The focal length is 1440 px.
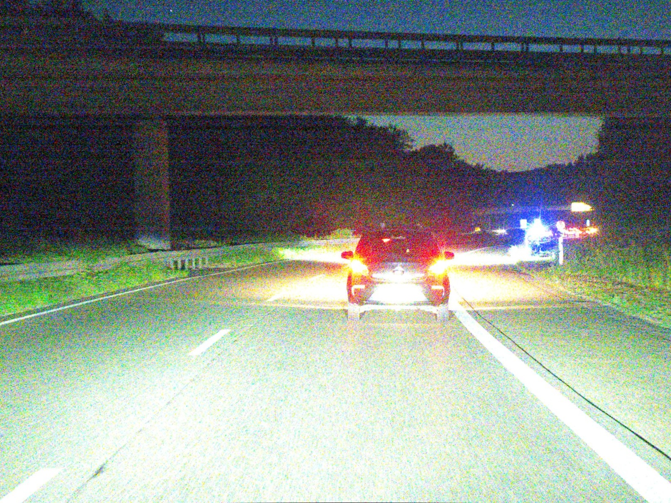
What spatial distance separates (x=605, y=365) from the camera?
51.6 ft

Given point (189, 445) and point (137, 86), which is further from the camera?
point (137, 86)

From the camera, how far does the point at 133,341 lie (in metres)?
18.4

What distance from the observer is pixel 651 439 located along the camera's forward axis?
10.3 metres

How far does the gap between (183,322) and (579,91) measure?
31.4 m

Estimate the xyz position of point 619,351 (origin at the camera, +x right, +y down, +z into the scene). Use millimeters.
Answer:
(3479, 1212, 17591)

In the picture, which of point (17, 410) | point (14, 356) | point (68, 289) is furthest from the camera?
point (68, 289)

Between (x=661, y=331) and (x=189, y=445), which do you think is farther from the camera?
(x=661, y=331)

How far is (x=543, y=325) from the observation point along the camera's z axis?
853 inches

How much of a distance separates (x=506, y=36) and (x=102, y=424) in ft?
131

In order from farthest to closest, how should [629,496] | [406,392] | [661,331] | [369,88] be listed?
[369,88] → [661,331] → [406,392] → [629,496]

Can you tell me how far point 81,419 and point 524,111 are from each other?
4216cm

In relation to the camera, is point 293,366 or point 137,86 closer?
point 293,366

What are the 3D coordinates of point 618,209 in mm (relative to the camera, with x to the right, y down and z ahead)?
(12664, -1877, 64150)

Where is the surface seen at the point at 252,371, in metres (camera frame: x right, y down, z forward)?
(-0.86, 1.23, 14.94)

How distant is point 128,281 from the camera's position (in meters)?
33.9

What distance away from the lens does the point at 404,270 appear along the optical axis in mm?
21444

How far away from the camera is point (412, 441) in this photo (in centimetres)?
1027

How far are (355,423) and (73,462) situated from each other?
262cm

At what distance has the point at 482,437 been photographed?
33.8 feet

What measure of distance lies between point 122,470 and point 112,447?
813 millimetres

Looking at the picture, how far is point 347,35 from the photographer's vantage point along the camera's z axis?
4656 centimetres

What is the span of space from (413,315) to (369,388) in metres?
8.11
